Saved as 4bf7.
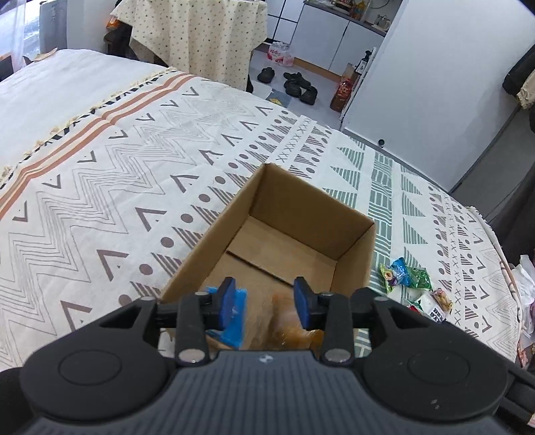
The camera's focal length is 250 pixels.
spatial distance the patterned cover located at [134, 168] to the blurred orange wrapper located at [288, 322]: 326 mm.
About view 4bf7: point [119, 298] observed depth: 237 mm.
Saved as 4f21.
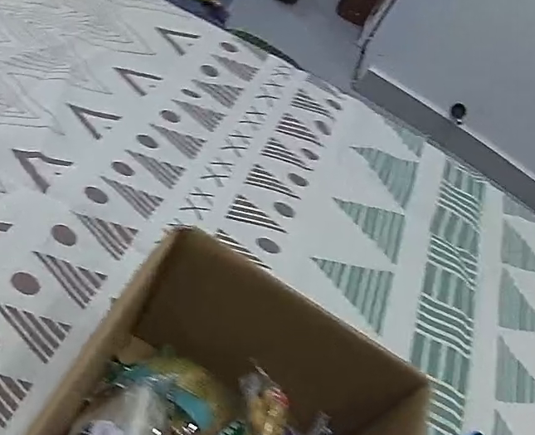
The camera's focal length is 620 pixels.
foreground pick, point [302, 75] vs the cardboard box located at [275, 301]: The cardboard box located at [275, 301].
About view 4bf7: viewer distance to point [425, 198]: 528 mm.
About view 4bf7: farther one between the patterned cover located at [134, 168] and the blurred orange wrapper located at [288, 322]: The patterned cover.
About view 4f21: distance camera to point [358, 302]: 461 mm.
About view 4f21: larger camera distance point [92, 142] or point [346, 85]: Point [346, 85].
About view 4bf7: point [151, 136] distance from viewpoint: 419 mm.
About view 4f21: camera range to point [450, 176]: 634 mm.
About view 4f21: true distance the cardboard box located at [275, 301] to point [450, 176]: 395 mm.
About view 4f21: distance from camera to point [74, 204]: 401 mm.
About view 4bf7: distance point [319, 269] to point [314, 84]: 2183 mm.
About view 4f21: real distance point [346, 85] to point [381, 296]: 1237 mm.
